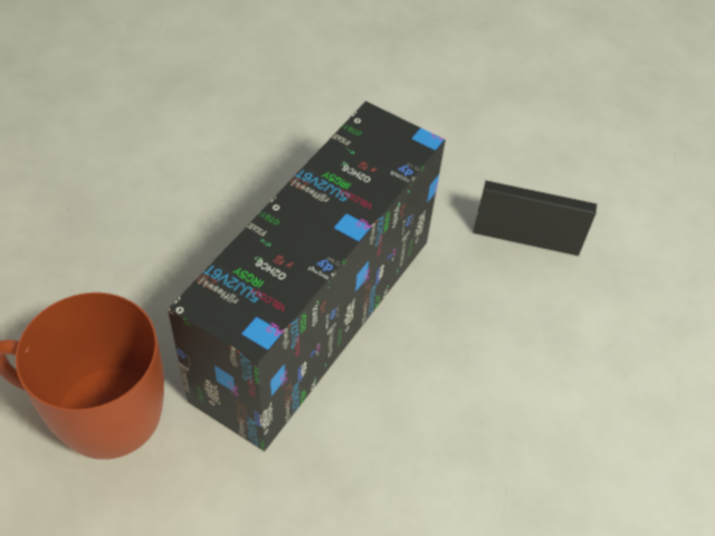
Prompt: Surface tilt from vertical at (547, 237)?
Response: about 0 deg

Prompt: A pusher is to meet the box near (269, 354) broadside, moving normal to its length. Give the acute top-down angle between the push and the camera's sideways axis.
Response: about 29 deg

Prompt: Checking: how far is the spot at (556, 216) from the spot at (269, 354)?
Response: about 0.29 metres

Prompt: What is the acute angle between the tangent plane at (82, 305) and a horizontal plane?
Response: about 90 deg

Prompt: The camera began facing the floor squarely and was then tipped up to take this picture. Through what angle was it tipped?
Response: about 36 deg

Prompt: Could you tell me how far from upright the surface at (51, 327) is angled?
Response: about 1 deg

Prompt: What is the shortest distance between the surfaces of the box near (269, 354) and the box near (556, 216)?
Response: about 0.04 metres

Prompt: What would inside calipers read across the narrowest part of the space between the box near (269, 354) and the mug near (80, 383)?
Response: about 0.01 metres

